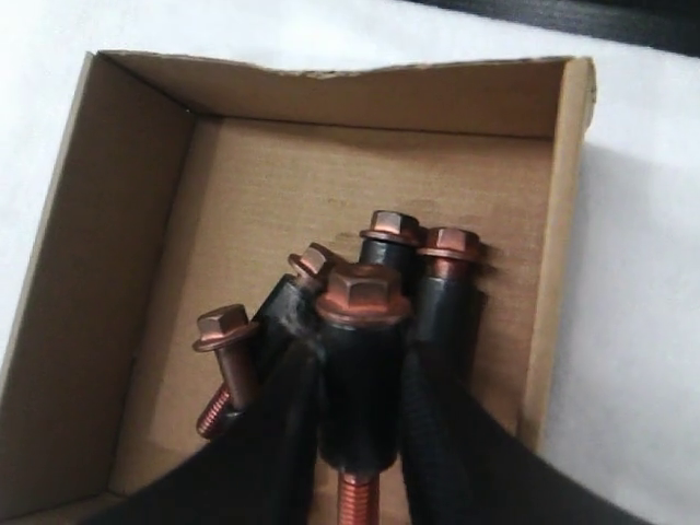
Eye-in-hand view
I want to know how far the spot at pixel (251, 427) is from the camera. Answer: About 8.4 cm.
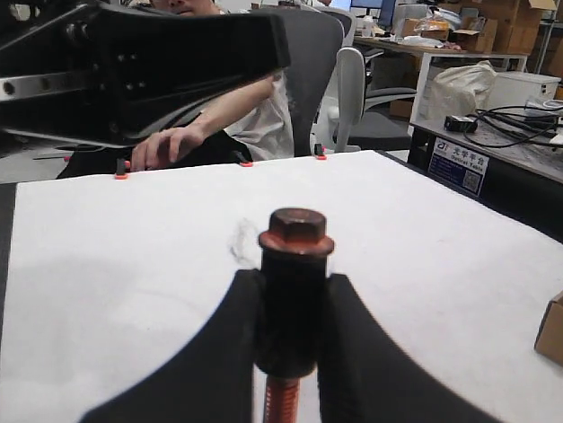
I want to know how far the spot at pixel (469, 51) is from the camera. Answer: About 251.7 cm.
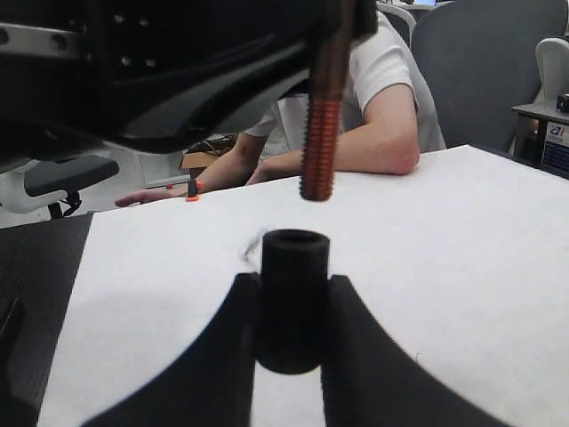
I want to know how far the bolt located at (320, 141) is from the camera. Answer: About 9.9 cm.
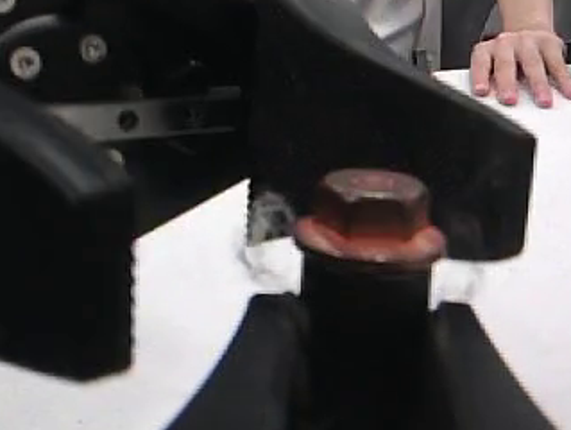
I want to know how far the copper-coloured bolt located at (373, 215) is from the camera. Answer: About 10.7 cm.
